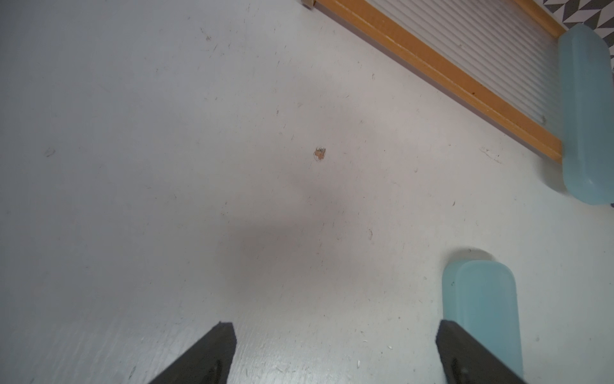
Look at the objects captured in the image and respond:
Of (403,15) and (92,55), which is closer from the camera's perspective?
(92,55)

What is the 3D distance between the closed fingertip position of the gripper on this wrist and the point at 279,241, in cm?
7.9

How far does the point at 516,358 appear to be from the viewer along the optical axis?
0.704ft

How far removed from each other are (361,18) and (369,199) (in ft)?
0.491

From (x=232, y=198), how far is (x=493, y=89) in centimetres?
30.2

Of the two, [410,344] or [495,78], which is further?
[495,78]

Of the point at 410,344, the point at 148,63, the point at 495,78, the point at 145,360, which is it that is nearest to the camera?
the point at 145,360

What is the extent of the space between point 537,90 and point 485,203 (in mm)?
169

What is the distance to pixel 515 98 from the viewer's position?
0.838ft

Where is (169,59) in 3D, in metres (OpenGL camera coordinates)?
(-0.116, 0.102, -0.160)

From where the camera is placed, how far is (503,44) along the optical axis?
10.63 inches

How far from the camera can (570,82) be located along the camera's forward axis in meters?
0.276

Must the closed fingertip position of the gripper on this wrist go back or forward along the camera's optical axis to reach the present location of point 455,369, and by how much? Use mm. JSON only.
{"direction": "back", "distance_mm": 22}

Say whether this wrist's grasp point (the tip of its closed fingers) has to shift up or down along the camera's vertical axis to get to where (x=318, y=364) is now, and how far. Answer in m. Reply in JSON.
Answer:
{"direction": "down", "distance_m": 0.058}

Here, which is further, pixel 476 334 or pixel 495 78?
pixel 495 78

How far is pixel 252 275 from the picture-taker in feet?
0.500

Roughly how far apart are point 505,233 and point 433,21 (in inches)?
9.20

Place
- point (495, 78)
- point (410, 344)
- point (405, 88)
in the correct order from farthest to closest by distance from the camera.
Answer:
point (495, 78) → point (405, 88) → point (410, 344)

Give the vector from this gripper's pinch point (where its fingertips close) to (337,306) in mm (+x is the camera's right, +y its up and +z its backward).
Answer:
(10, -24, -73)

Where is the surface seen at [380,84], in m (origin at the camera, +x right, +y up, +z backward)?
(0.057, 0.114, -0.217)

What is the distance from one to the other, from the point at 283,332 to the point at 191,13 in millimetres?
241

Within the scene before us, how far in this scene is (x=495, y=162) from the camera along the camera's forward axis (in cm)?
25.2

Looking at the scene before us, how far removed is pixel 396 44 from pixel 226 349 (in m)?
0.249

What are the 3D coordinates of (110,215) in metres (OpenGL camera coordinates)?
(-0.134, -0.006, -0.135)

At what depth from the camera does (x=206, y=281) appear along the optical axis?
0.470ft

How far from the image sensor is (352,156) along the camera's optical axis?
0.639 feet

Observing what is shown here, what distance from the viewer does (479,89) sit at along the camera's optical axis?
0.739 ft
